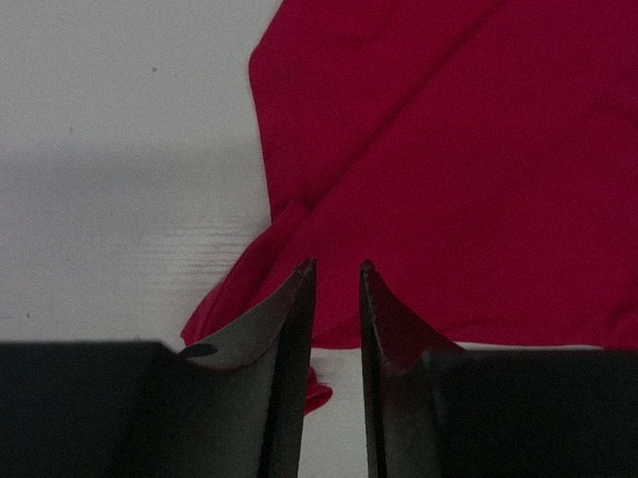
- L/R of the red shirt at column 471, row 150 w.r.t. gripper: Right
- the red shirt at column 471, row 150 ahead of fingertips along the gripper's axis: 9.7 centimetres
